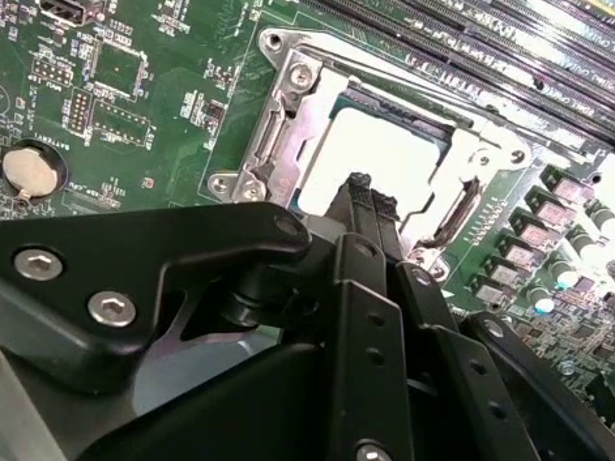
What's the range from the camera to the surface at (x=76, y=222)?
Close to 8.3 centimeters.
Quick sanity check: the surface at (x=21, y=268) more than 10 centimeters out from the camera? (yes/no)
No
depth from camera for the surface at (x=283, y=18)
It's about 16.7 centimeters away.
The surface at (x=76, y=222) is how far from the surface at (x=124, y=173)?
They're about 12.1 centimeters apart.
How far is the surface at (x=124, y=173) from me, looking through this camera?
Close to 19.8 centimeters.
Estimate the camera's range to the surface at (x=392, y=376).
Close to 7.8 centimeters.
